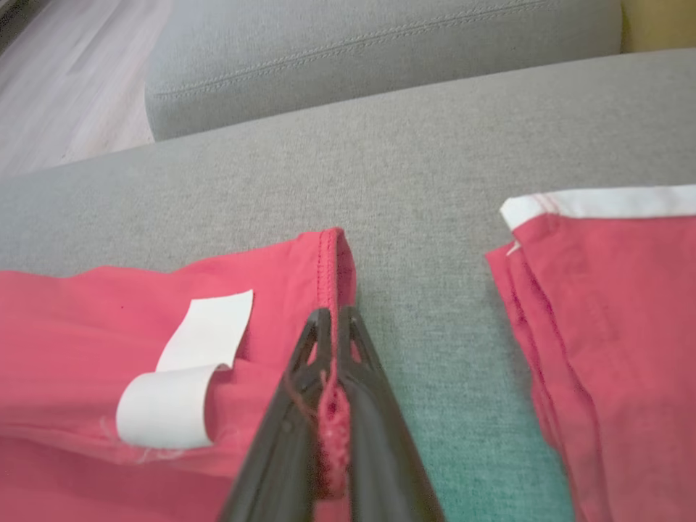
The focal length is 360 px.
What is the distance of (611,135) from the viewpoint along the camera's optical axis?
19.5 cm

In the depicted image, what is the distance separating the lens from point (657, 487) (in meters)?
0.087

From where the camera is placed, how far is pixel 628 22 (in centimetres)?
37.4

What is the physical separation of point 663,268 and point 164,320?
0.179 meters

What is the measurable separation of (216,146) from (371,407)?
0.866 ft

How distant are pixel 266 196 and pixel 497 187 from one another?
0.128m

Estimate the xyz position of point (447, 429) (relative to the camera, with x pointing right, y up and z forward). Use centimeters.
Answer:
(3.7, -6.2, 12.8)

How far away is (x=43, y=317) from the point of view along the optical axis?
0.153m

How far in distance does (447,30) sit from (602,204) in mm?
306

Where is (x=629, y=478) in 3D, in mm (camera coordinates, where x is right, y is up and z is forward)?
(73, -56, 89)

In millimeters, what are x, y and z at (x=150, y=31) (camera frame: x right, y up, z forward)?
(-760, 884, 1378)

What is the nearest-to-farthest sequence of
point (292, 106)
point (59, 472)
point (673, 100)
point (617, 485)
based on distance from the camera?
point (617, 485) → point (59, 472) → point (673, 100) → point (292, 106)

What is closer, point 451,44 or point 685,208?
point 685,208

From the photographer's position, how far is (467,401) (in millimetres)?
132

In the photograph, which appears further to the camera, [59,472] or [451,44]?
[451,44]

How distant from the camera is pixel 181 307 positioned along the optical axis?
14.5cm

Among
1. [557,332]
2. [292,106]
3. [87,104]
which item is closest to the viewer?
[557,332]

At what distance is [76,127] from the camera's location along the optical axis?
1.134 metres

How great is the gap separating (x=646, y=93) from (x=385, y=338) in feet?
0.698

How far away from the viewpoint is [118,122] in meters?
1.079

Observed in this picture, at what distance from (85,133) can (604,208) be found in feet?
4.549

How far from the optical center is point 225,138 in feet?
0.936

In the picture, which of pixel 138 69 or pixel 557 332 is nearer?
pixel 557 332
